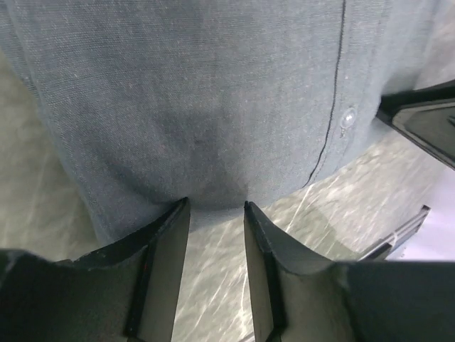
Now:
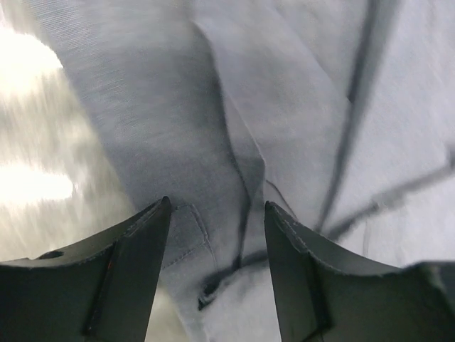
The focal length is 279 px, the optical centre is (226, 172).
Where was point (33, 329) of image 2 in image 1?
on the gripper
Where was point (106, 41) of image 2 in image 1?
out of view
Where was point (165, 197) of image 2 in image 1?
moved
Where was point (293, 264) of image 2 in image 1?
on the gripper
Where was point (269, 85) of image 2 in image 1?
out of view
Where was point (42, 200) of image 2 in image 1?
out of view
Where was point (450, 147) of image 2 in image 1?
out of view
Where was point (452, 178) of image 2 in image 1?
out of view
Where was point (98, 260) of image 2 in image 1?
on the gripper
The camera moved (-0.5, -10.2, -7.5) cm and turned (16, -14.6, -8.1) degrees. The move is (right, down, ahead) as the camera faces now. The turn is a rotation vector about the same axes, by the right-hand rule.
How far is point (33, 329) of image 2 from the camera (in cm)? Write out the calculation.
Same point in image 1: it moves with the camera, so can't triangulate
Estimated depth ~ 5.4 cm
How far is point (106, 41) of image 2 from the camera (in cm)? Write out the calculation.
Same point in image 1: out of view, so can't triangulate
Estimated depth ~ 12.0 cm
